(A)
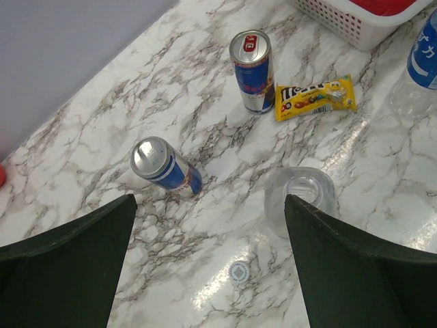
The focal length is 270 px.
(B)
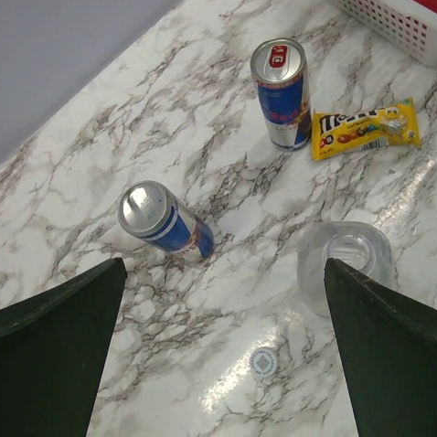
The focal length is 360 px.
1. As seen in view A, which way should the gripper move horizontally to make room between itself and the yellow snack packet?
left
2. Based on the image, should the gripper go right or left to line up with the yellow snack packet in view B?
right
